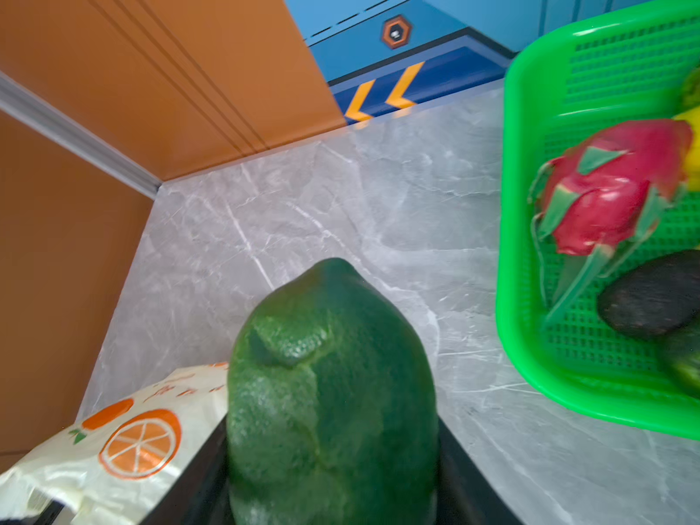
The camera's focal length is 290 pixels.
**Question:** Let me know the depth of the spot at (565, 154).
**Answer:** Approx. 30.9 cm.

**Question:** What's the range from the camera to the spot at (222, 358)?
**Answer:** Approx. 49.3 cm.

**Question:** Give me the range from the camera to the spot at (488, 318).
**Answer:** Approx. 35.8 cm.

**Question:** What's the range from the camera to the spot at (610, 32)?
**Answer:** Approx. 32.8 cm.

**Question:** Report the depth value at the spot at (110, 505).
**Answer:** Approx. 19.5 cm.

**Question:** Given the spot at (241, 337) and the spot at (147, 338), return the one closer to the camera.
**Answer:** The spot at (241, 337).

